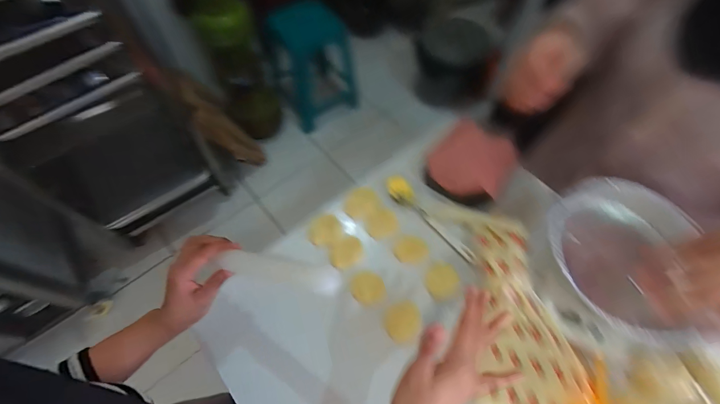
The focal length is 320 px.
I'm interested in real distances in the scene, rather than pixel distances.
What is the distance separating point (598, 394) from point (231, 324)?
0.48 metres

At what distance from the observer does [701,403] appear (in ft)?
1.28

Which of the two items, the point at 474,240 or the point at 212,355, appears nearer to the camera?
the point at 212,355

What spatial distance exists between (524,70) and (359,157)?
3.964ft

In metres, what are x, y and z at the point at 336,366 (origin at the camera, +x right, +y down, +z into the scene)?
(-0.033, 0.235, 0.463)

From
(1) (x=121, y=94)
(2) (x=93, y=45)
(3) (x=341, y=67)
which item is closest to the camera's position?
(2) (x=93, y=45)

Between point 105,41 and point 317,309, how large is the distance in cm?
81.7

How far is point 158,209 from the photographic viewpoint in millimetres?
1237

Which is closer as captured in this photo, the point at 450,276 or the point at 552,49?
the point at 552,49

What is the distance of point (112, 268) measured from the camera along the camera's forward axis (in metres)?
1.26

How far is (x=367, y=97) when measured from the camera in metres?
1.64

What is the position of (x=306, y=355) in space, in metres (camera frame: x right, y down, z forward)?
(-0.077, 0.224, 0.471)

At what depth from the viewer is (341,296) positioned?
1.653 feet

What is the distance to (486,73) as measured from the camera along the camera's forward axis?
147.6cm

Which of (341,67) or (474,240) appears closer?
(474,240)

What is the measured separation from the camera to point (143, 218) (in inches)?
48.52

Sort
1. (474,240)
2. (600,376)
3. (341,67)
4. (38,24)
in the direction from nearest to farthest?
1. (600,376)
2. (474,240)
3. (38,24)
4. (341,67)

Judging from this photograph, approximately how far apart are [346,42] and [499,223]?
1.27 meters

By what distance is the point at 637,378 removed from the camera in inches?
16.30

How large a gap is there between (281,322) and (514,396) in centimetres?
32.5

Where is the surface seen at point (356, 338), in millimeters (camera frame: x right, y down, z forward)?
(-4, 203, 481)

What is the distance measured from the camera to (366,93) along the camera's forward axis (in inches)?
64.20

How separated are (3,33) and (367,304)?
894 millimetres
